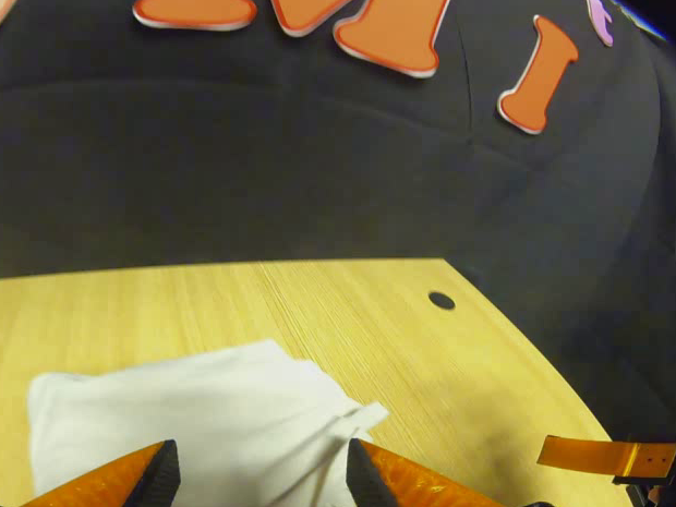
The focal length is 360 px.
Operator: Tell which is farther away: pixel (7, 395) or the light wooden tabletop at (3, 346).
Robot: the light wooden tabletop at (3, 346)
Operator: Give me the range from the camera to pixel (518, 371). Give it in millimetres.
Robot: 439 millimeters
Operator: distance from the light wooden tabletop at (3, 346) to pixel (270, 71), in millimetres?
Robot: 508 millimeters
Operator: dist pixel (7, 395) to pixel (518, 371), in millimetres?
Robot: 665 millimeters
